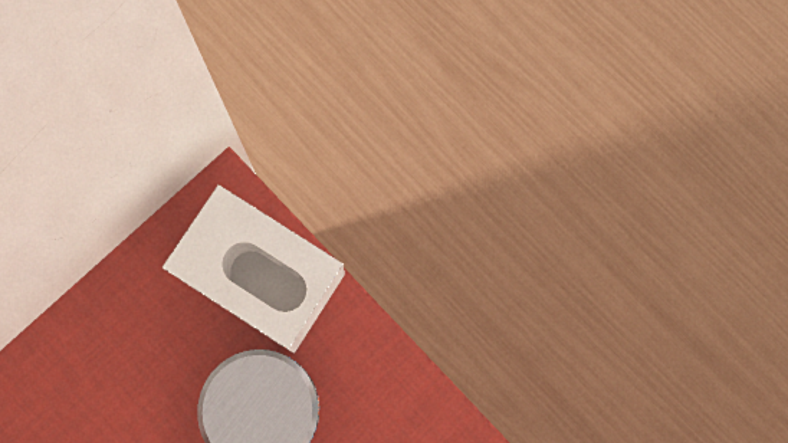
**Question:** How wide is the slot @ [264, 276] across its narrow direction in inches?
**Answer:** 1.2

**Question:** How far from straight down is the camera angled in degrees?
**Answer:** 9

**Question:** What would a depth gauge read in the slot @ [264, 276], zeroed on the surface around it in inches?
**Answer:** 1.9

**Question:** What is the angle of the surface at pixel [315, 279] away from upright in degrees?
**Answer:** 90

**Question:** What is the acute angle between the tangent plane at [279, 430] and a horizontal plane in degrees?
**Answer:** 0

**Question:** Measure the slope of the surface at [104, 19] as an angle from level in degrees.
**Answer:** 90

